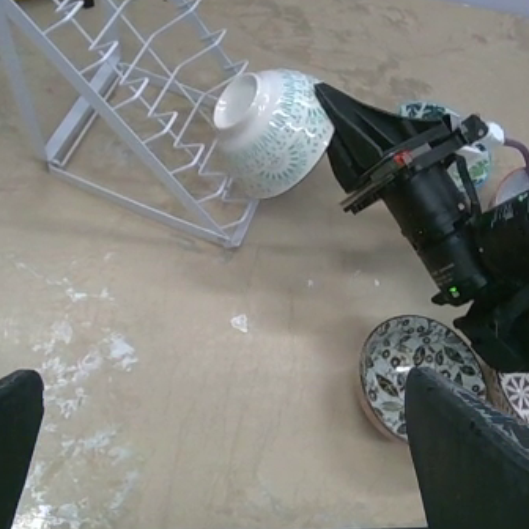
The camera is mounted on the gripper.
**Question:** need to line the fingers up with the leaf-patterned bowl at (408, 342), which way, left or right? Tell me briefly.
**Answer:** Looks like right.

**Question:** how far is the leaf-patterned bowl at (408, 342) in front of gripper along the direction its pointing
Tell me briefly.
**Answer:** About 24.9 cm, forward only.

